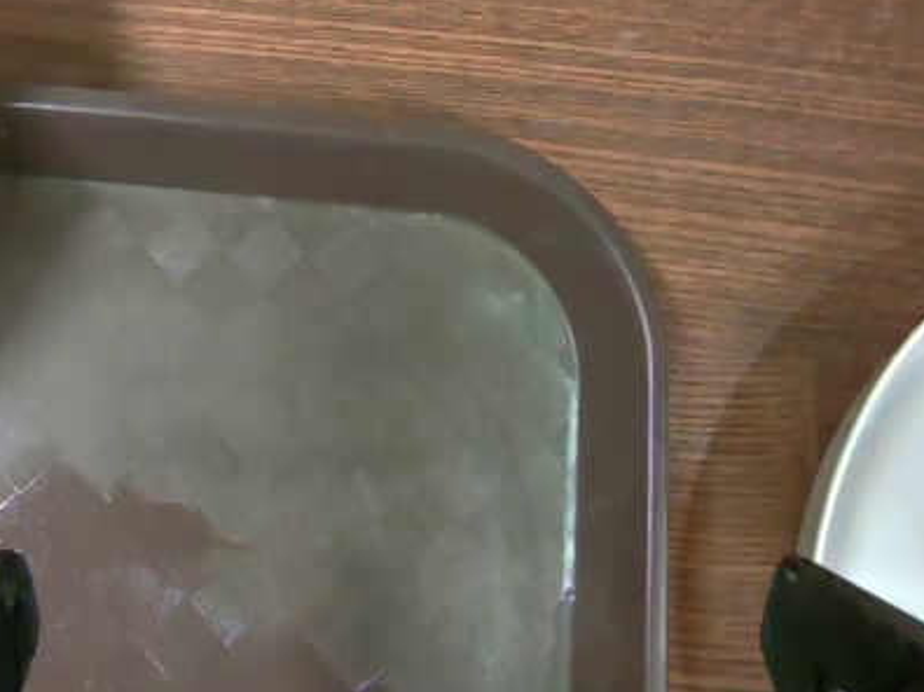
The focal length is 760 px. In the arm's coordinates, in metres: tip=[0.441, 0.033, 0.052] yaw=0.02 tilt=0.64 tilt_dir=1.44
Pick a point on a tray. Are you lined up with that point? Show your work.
Tray: at (237, 363)
Going straight down, the gripper lands at: (368, 546)
Gap right in the picture ≈ -0.027 m
Gap up in the picture ≈ 0.037 m
Picture right, in the arm's axes = (cos(yaw), sin(yaw)) = (cos(0.02), sin(0.02)) = (1.000, 0.020)
Picture up, in the arm's axes = (-sin(yaw), cos(yaw)) = (-0.020, 1.000)
Move = gap right · picture right + gap up · picture up = -0.027 · (1.000, 0.020) + 0.037 · (-0.020, 1.000) = (-0.028, 0.036) m
Goal = tip + move = (0.441, 0.033) + (-0.028, 0.036) = (0.413, 0.069) m
Distance to move = √((-0.028)² + 0.036²) = 0.046 m
Lined up (within 0.02 m)? 0.046 ≥ 0.02, so no
